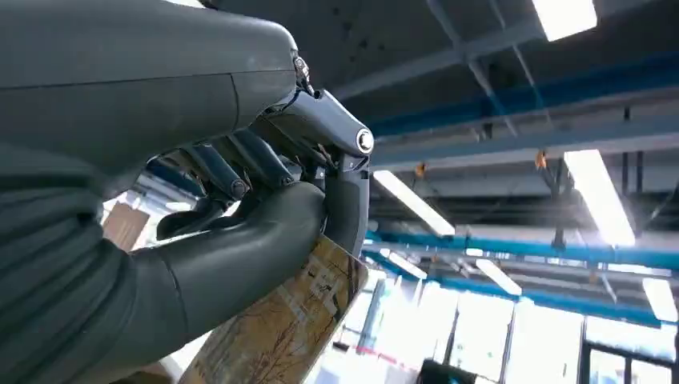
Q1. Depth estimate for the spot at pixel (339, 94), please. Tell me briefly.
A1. The depth of the spot at pixel (339, 94) is 2.83 m.

